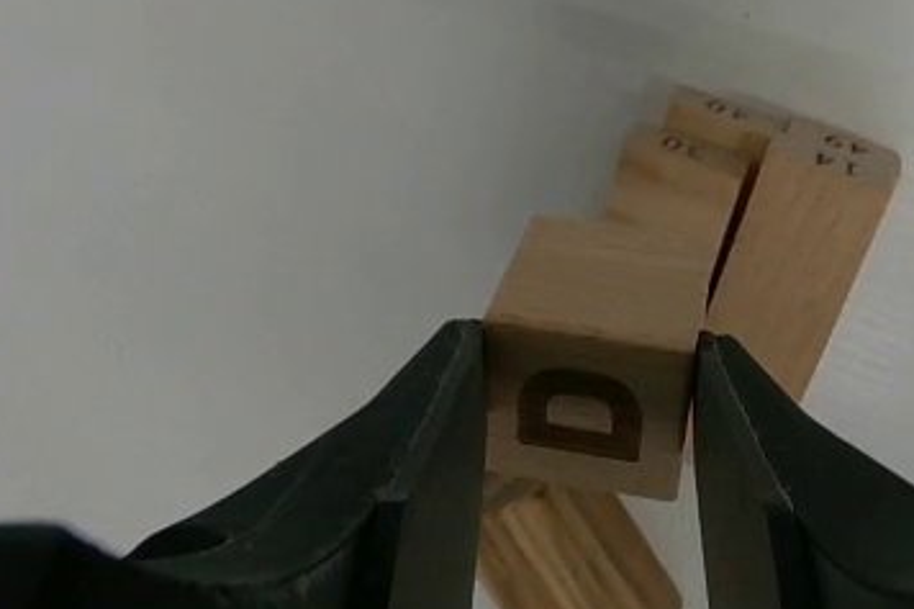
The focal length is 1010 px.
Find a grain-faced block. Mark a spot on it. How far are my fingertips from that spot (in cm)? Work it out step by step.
Where the fingertips would meet: at (585, 349), depth ≈ 14.9 cm
Grain-faced block: at (594, 319), depth ≈ 13.7 cm
Forward = object depth - fingertip depth = 13.7 - 14.9 = -1.2 cm
Right of the fingertips ≈ 0.1 cm
Down from the fingertips ≈ -0.6 cm
Distance = √(forward² + right² + down²) = √((-1.2)² + 0.1² + (-0.6)²) = 1.3 cm
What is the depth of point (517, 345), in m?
0.13
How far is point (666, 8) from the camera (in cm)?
21.5
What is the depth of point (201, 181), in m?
0.26
